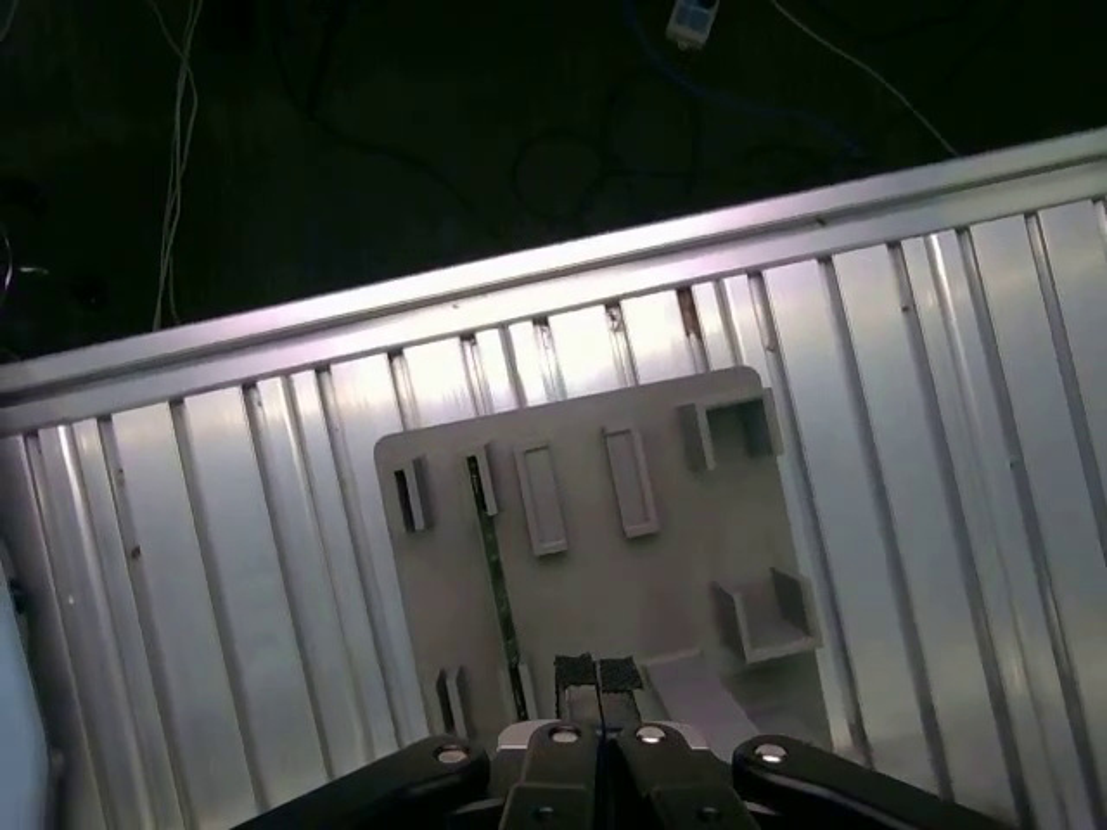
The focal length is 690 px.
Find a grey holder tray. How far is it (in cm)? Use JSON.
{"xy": [632, 502], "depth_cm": 35.1}
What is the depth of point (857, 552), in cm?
36.8
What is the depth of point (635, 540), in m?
0.358
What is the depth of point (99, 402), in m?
0.362
